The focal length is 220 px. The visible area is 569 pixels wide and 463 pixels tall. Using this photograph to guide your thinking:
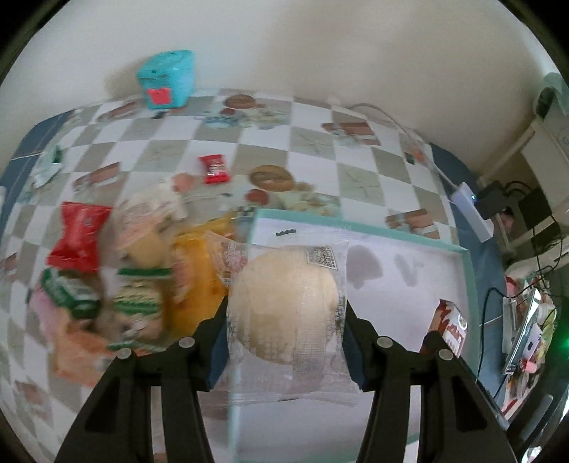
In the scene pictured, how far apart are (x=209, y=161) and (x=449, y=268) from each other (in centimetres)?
34.0

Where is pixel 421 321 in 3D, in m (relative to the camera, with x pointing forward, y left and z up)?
(0.206, -0.159, -0.088)

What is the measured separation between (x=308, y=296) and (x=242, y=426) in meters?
0.150

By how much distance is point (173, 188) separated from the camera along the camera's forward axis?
212 mm

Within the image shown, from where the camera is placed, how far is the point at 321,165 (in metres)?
0.267

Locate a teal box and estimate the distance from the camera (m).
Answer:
(166, 81), 0.217 m

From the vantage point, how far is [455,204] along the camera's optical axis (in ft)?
1.007

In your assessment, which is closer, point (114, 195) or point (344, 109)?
point (114, 195)

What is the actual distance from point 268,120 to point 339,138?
0.110 metres

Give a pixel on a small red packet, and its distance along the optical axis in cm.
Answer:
(214, 170), 21.6 cm

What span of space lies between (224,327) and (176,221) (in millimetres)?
149

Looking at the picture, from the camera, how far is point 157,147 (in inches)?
9.36

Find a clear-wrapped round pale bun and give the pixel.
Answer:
[284,302]

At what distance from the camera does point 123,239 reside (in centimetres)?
15.5

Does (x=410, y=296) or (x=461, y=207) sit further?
(x=461, y=207)

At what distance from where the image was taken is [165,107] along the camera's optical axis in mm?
269

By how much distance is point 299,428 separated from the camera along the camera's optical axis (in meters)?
0.146

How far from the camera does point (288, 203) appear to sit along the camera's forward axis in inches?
9.24

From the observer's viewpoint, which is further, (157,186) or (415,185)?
(415,185)

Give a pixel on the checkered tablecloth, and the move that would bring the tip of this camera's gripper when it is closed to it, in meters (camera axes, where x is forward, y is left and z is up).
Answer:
[320,142], offset (0.156, -0.052, 0.182)

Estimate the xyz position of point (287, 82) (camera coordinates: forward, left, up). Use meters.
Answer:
(0.305, -0.007, 0.282)
